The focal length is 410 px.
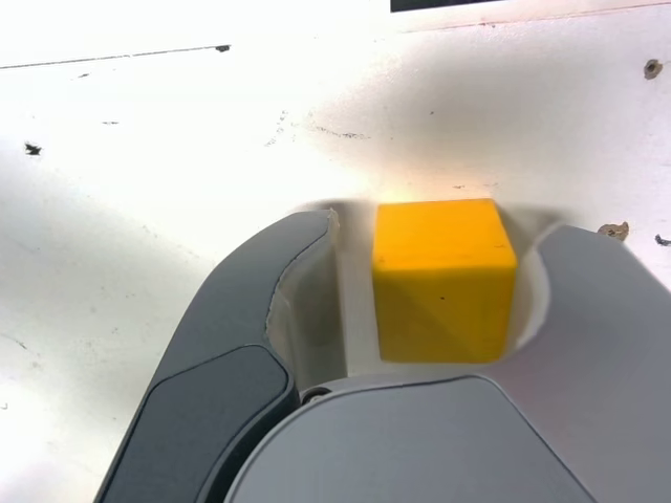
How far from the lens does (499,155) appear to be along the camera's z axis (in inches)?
5.28

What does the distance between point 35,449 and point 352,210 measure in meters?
0.307

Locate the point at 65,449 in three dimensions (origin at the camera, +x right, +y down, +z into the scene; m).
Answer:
(-0.189, 0.140, 0.287)

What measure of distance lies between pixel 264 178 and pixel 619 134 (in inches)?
4.59

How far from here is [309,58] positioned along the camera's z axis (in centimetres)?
12.6

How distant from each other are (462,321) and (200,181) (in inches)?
4.16

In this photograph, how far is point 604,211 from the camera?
139 mm

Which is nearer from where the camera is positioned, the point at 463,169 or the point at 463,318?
the point at 463,318

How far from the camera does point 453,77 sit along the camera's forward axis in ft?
0.404

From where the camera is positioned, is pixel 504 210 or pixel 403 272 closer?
pixel 403 272

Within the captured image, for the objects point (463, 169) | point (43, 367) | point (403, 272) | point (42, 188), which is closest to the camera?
point (403, 272)

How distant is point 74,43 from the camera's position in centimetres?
13.3

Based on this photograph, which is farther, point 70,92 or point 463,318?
point 70,92

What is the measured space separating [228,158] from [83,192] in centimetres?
6.6

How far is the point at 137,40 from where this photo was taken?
0.426ft

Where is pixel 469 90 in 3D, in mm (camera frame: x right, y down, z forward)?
(42, -49, 125)

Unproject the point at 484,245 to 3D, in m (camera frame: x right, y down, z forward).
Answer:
(0.043, -0.002, 0.116)

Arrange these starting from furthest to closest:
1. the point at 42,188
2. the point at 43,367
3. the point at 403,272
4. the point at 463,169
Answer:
the point at 43,367, the point at 42,188, the point at 463,169, the point at 403,272

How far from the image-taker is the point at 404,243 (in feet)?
0.401

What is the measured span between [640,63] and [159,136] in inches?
6.02

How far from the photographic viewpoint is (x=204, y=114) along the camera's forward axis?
140mm

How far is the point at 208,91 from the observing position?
136mm

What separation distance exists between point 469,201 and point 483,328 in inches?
1.82
